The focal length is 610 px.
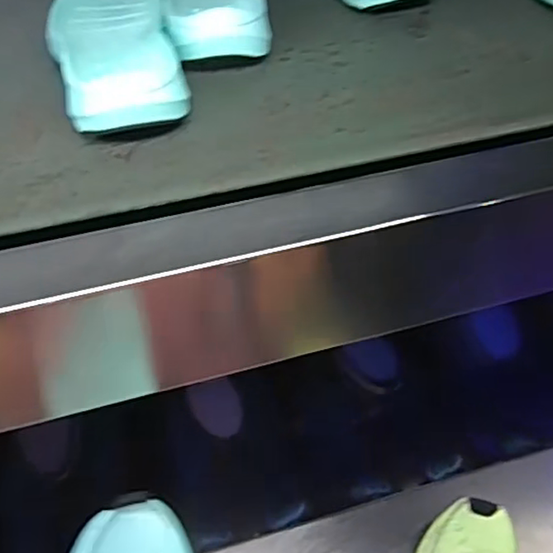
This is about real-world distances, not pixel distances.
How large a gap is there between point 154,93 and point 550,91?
0.250 metres

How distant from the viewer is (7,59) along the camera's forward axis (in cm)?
43.1

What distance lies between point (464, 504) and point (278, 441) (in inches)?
10.50

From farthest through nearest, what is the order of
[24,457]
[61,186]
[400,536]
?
[24,457]
[400,536]
[61,186]

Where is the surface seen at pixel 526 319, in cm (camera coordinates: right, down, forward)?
(33.2, 5.8, 82.1)

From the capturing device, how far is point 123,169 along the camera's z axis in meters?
0.348

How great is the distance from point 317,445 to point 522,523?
0.265 meters

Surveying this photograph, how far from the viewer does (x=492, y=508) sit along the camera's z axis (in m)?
0.589

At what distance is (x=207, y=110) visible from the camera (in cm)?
38.8

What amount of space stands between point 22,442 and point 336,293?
41.5 centimetres

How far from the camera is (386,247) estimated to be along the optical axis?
753 mm

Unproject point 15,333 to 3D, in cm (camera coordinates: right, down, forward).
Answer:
(-27.0, 5.9, 61.4)

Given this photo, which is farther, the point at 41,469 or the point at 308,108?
the point at 41,469

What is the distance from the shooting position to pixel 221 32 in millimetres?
389

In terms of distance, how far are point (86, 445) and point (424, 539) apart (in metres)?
0.396

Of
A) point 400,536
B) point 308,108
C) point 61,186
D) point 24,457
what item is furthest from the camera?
point 24,457

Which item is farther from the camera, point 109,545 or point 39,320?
point 39,320

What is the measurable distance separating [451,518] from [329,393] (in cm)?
24.8

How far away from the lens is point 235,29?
1.291ft

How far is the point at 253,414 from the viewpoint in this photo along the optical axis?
2.582 ft

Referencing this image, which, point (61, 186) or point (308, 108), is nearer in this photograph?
point (61, 186)

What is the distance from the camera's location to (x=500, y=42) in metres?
0.456

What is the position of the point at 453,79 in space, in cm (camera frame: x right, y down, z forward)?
(11.8, -13.2, 41.5)
